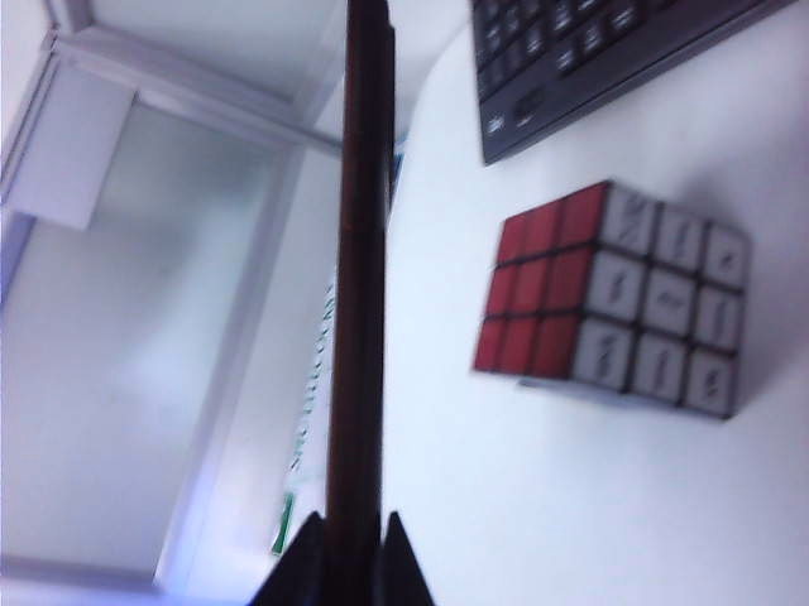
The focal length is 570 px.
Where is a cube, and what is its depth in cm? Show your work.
Pixel: (616, 289)
Opposite edges: (603, 392), (640, 193)
Apparent size = sqrt((640 - 603)**2 + (392 - 193)**2) = 202 px
Actual size ~ 5.6 cm
Depth = focal length * actual size / apparent size = 570 * 5.6 / 202 = 15.8 cm
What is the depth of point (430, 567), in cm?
31.1
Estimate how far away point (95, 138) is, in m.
0.661
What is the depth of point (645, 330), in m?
0.156
